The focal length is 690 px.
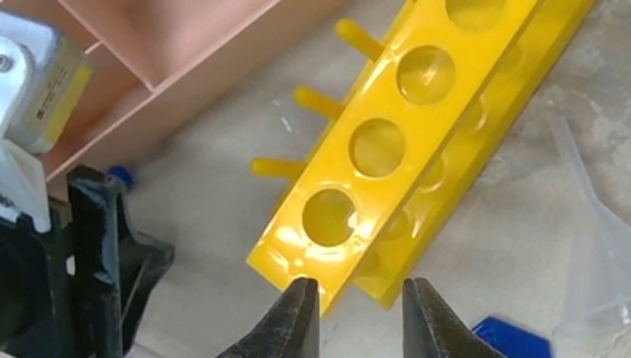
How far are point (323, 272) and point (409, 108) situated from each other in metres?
0.069

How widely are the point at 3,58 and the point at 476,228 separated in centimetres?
21.2

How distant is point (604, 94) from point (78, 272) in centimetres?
24.6

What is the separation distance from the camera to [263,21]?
0.344m

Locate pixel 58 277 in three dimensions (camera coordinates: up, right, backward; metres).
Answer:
(-0.039, -0.100, -0.275)

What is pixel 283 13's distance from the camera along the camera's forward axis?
34.8 centimetres

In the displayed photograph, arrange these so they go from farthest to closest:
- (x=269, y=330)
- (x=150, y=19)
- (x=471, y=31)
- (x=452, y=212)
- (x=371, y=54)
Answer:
(x=150, y=19)
(x=452, y=212)
(x=371, y=54)
(x=471, y=31)
(x=269, y=330)

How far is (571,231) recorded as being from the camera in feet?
1.023

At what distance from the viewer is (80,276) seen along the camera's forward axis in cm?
29.4

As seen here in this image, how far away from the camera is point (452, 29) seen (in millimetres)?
249

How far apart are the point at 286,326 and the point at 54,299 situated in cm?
19.5

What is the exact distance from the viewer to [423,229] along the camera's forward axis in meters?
0.324

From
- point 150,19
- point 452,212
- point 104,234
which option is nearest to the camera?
point 104,234

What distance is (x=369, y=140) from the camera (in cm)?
26.1

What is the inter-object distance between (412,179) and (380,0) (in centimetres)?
14.1

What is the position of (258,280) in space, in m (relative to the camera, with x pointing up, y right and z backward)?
(-0.055, -0.030, -0.371)

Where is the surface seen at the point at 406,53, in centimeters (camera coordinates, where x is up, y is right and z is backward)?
(4.6, 3.4, -25.5)

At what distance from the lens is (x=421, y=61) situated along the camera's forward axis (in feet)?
0.842

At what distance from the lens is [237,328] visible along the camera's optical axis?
1.227ft

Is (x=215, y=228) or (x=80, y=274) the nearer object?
(x=80, y=274)

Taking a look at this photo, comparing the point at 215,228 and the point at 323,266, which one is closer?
the point at 323,266

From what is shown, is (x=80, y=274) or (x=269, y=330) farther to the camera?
(x=80, y=274)

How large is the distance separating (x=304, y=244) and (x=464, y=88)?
0.083 metres
